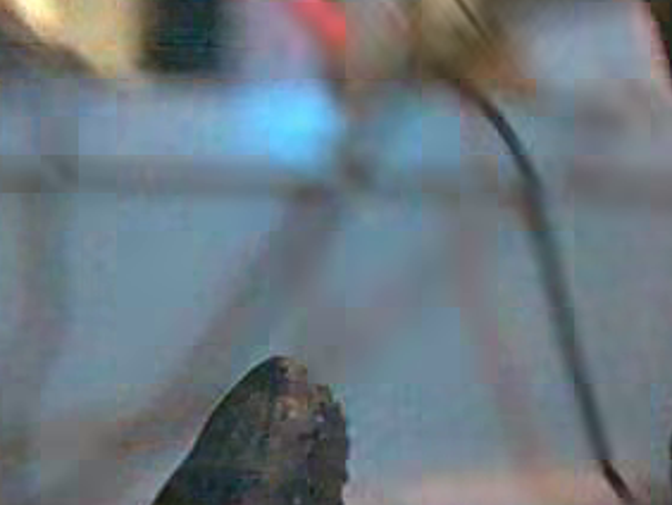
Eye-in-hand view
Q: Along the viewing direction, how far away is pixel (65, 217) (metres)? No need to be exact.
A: around 0.45 m
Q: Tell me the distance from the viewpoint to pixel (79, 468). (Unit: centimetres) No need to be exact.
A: around 46 cm
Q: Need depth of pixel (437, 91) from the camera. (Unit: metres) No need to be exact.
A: around 0.45 m
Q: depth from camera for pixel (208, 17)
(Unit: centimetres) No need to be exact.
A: around 50 cm
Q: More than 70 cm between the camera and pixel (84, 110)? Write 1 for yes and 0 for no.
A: 0
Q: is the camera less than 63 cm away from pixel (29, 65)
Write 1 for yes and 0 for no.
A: 1
